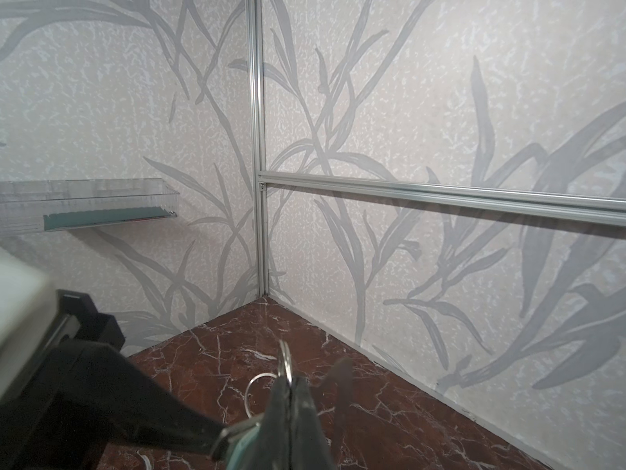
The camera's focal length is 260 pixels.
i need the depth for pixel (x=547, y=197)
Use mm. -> 405 mm
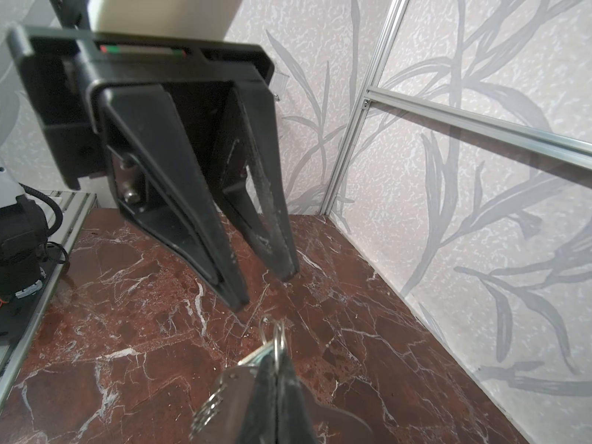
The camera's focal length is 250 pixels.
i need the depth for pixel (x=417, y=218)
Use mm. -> 656 mm
